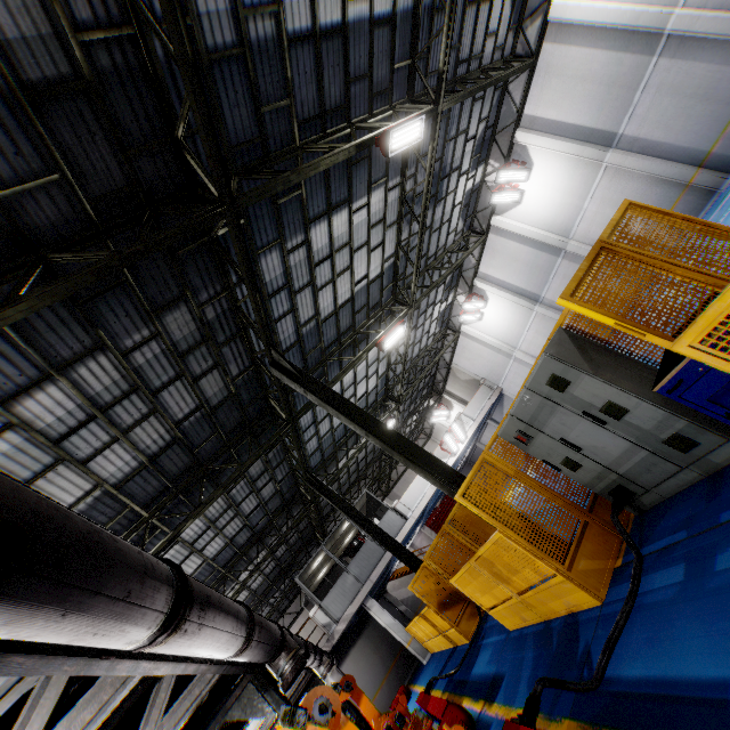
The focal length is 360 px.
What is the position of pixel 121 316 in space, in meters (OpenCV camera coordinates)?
(-4.82, -0.96, 7.22)

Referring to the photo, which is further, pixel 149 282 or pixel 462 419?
pixel 462 419

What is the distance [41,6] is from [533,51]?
1650cm

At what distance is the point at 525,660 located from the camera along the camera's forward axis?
246 inches

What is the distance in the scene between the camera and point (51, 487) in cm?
777

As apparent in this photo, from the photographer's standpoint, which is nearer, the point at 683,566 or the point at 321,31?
the point at 683,566

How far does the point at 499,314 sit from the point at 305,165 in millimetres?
18051

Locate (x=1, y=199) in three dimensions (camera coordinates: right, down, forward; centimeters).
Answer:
(-502, -229, 504)

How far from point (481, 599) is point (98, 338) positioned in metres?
9.55

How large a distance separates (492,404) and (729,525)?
75.9 feet

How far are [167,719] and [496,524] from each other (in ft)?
15.2

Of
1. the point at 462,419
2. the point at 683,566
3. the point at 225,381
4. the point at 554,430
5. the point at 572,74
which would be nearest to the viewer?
the point at 683,566

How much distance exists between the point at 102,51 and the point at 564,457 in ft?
29.3

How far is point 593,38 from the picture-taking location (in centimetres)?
1313

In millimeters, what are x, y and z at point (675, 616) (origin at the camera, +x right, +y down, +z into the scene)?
(2946, 2383, 3459)

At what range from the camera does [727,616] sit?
9.59 feet

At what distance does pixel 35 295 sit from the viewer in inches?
198

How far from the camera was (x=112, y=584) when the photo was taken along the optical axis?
70.4 inches

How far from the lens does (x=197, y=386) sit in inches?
384

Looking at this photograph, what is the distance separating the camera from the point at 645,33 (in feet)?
40.4

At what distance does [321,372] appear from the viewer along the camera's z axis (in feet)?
48.6

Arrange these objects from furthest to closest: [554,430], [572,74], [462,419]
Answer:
[462,419]
[572,74]
[554,430]

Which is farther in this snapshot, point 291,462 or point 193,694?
point 291,462
